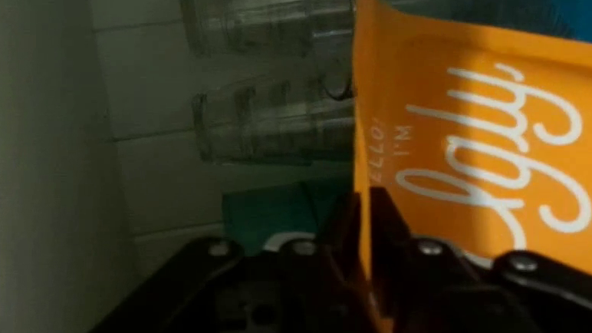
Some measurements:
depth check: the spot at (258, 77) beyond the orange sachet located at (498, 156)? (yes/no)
Yes
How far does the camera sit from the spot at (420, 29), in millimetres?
205 mm
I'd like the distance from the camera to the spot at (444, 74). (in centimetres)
20.4 cm
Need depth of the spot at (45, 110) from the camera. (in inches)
8.9 in
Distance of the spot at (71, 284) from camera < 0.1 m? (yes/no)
No
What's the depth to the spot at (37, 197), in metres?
0.197 m
